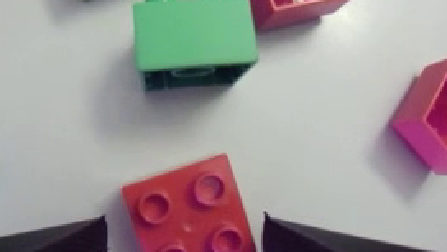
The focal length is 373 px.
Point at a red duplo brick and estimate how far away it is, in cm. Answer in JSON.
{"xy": [191, 218], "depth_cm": 10.3}
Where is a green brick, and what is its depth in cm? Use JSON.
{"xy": [194, 31], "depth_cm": 9.4}
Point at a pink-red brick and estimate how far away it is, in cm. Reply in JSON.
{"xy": [444, 114], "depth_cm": 11.2}
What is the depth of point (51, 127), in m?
0.121
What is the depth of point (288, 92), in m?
0.127
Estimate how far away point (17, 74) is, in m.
0.121
